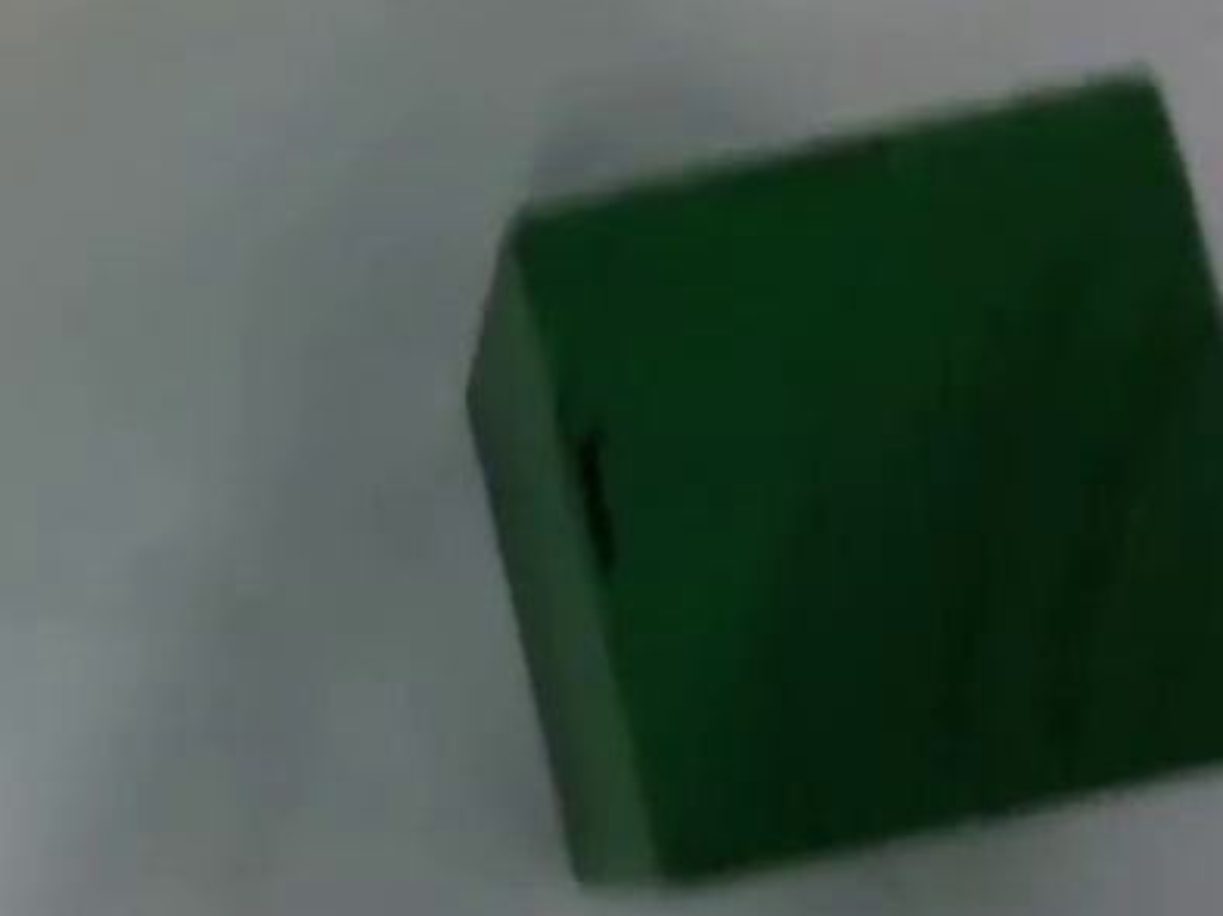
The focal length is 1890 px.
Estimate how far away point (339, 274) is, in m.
0.19
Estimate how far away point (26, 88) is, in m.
0.19
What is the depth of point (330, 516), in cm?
18.9
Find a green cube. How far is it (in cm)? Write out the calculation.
Position in the image: (883, 495)
Edges: (804, 153), (956, 820)
Apparent size = √((956 - 804)² + (820 - 153)²) = 684 px
Real size ≈ 5.0 cm
Distance from the camera = focal length × real size / apparent size = 1890 × 5.0 / 684 = 13.8 cm
